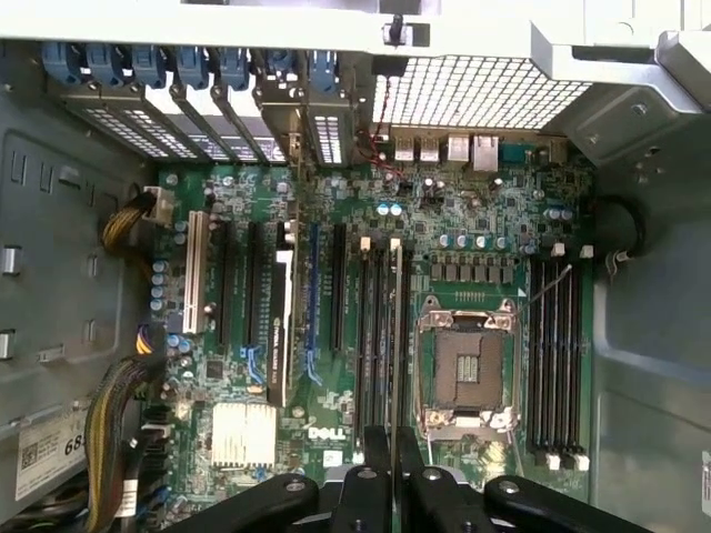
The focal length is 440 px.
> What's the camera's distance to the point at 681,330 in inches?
9
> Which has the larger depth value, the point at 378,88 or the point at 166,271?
point at 166,271
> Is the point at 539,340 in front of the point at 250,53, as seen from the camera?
no
